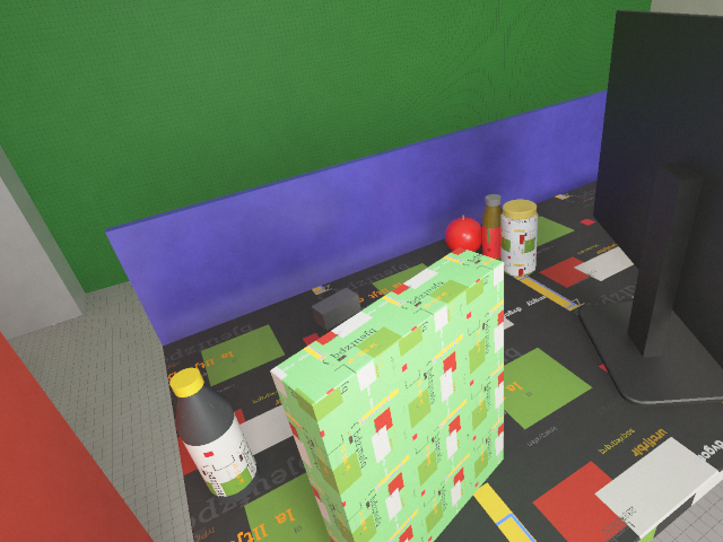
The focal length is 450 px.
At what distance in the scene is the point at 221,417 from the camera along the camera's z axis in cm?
50.8

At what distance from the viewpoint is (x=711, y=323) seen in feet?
1.617

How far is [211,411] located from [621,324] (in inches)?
23.86

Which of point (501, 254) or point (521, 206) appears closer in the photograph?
point (521, 206)

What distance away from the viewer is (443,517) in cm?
47.1

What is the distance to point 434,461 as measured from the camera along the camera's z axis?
420mm

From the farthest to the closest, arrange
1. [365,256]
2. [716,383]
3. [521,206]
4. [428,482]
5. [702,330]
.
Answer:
[365,256], [521,206], [716,383], [702,330], [428,482]

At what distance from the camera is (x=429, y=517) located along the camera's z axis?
17.68 inches

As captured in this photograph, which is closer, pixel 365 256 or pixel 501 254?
pixel 501 254

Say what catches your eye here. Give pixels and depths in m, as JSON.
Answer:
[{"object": "bottle", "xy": [214, 438], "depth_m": 0.506}, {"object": "box", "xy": [403, 403], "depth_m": 0.358}]

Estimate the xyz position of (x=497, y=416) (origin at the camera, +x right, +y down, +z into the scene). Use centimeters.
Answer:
(15.2, 16.1, 48.8)

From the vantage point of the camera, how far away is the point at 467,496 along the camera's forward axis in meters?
0.496

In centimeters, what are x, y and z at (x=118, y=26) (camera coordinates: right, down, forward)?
(-120.8, -122.6, 238.1)

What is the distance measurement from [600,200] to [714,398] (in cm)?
38.5

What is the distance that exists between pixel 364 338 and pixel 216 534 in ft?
1.162

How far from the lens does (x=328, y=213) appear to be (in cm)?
97.8

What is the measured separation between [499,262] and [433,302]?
81 millimetres

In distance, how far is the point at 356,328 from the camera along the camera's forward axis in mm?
350
